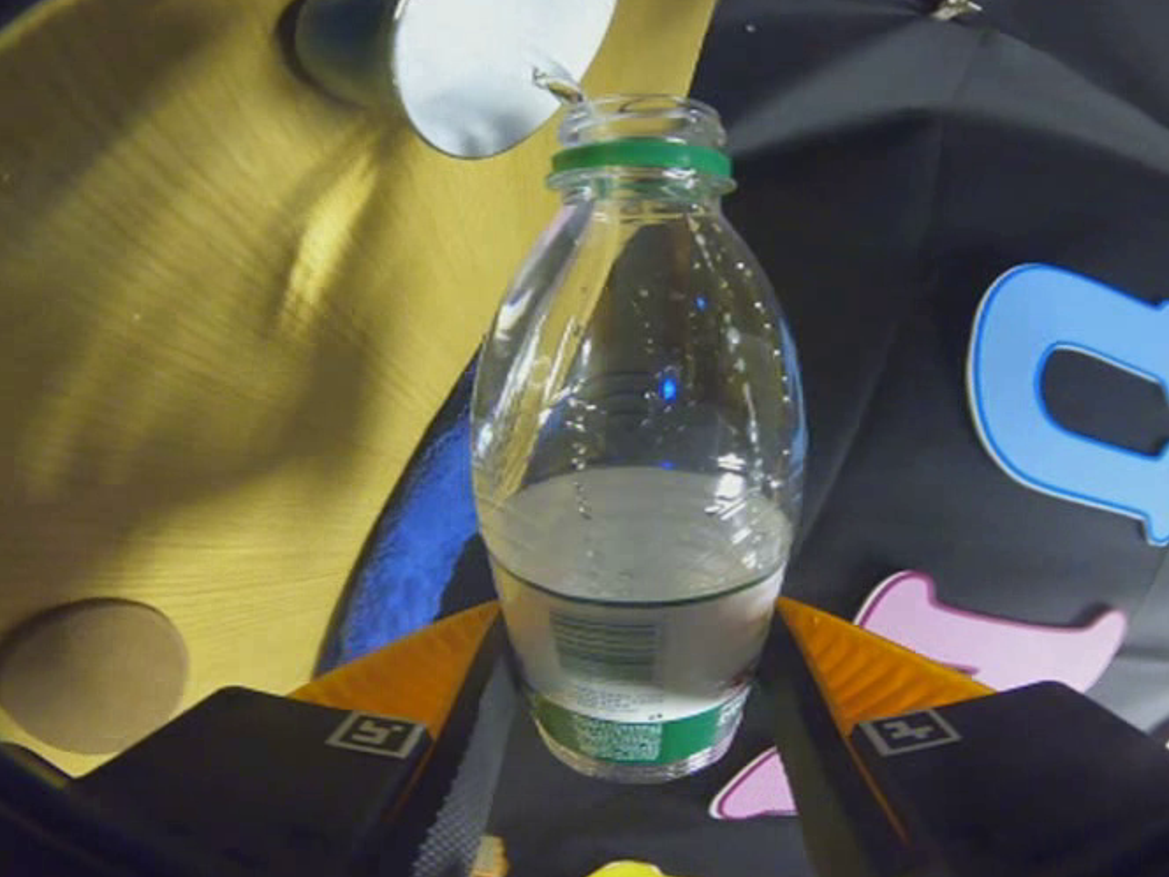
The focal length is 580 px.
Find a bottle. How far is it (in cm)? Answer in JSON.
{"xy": [638, 405], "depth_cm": 9.1}
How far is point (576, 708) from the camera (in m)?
0.12
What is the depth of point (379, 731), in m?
0.07
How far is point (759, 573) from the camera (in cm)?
10.4
